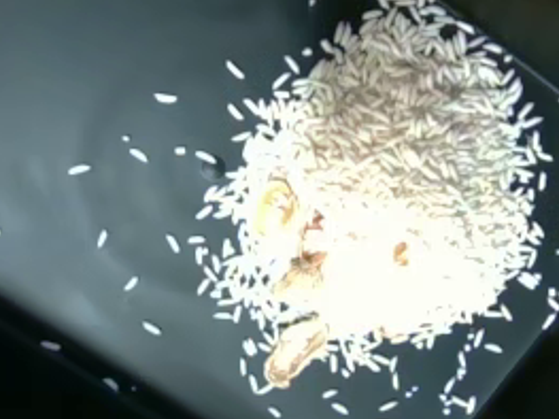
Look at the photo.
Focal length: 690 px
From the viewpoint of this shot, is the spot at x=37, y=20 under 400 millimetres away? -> Yep.
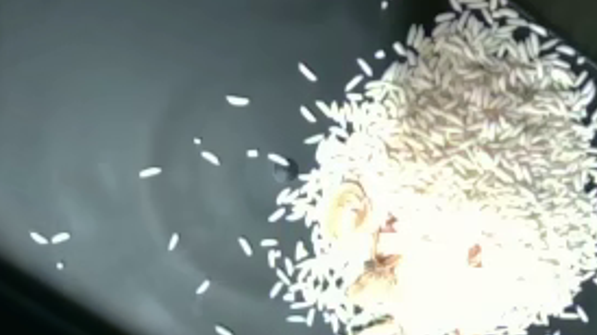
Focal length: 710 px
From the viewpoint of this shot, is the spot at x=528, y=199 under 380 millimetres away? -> Yep.
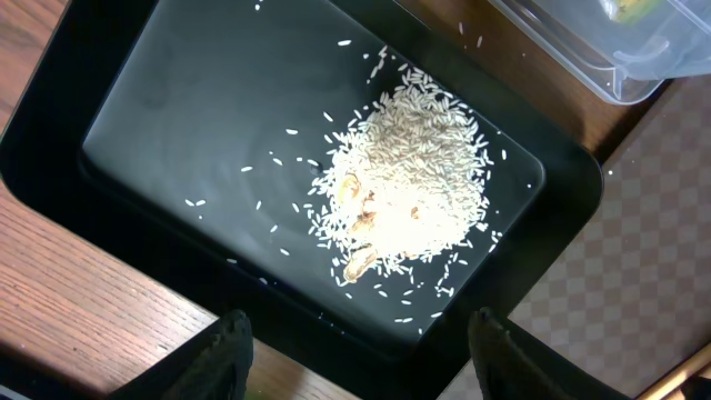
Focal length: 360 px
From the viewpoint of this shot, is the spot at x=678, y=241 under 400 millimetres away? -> Yep.
